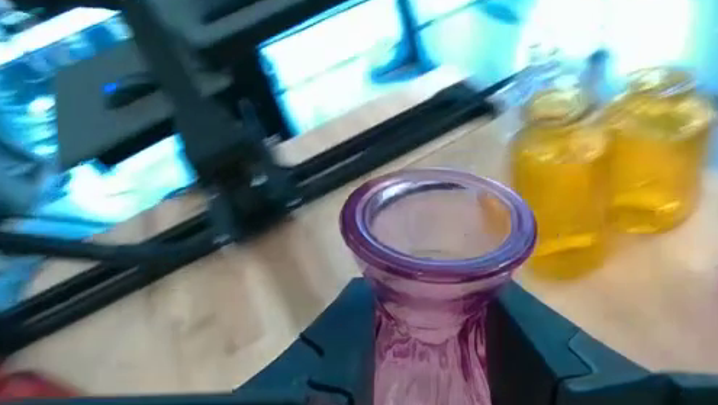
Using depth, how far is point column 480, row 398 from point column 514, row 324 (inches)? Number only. 0.9
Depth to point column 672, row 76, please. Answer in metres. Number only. 0.253
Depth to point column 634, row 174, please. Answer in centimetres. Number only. 27.6
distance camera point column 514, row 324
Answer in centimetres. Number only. 7.8
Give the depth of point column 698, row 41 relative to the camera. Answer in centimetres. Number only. 210.7
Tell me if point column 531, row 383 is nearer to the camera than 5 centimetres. no
